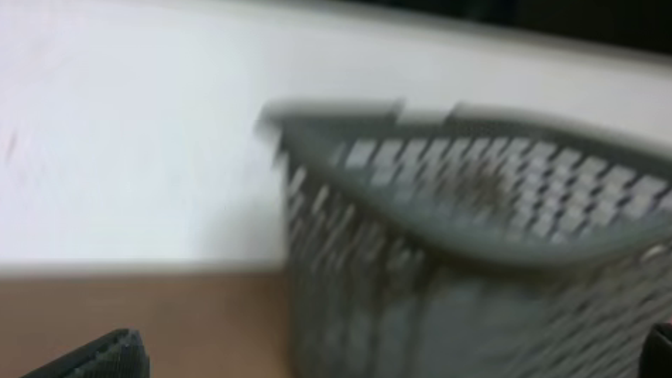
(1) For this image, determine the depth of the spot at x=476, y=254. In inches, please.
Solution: 8.6 in
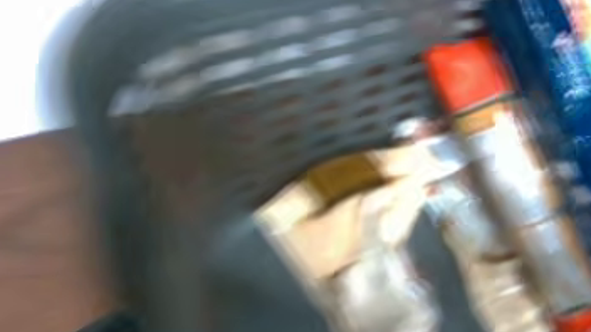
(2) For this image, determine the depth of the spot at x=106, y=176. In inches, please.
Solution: 9.3 in
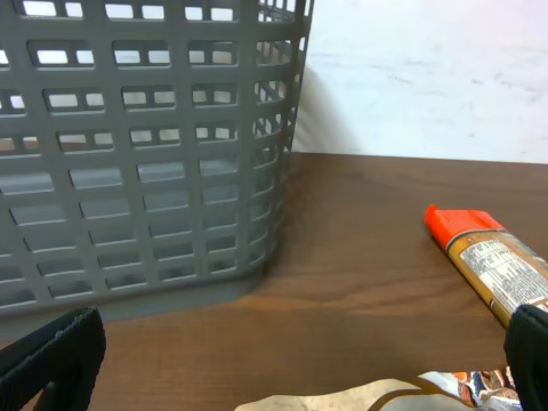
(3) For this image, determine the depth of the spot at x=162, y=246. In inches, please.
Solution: 10.6 in
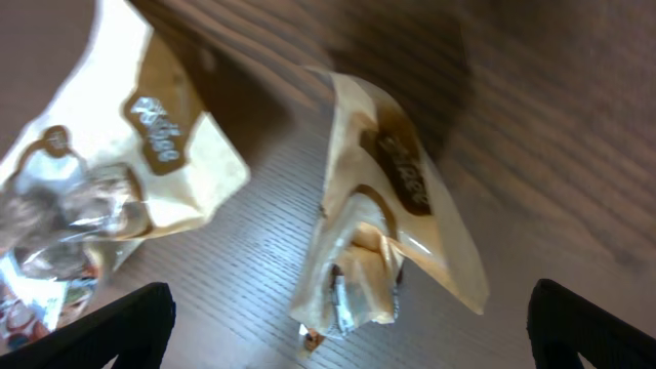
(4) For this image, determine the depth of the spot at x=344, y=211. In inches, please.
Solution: 5.9 in
